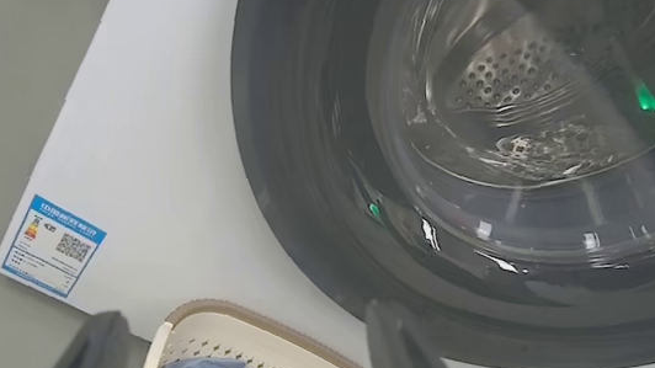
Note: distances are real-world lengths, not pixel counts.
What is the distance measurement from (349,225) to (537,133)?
6.66 inches

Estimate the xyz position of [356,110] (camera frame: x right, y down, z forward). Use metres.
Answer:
(0.018, -0.048, 0.415)

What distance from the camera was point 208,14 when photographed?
0.382 m

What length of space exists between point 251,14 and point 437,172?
0.685ft

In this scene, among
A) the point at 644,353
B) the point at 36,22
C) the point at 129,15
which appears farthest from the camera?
the point at 36,22

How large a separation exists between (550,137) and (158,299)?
0.356 meters

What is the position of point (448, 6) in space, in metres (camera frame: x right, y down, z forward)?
(0.079, -0.116, 0.420)

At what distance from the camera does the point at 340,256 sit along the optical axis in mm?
459

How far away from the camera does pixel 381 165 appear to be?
0.445 meters

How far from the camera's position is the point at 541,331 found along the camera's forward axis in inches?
19.56

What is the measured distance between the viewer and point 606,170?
0.505m

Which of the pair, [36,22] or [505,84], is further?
[36,22]

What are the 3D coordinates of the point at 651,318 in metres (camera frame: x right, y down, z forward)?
(0.247, 0.104, 0.485)

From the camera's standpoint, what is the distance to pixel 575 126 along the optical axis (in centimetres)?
48.9

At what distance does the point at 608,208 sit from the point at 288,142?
0.270m

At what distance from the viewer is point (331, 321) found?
1.795ft

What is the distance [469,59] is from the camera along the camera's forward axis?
459 mm

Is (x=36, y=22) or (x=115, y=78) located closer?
(x=115, y=78)

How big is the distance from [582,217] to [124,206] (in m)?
0.366

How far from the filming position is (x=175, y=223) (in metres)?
0.479

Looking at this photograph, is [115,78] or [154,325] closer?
[115,78]

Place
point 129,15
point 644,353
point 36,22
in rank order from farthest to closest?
point 36,22, point 644,353, point 129,15

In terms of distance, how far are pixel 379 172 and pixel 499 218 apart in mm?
125
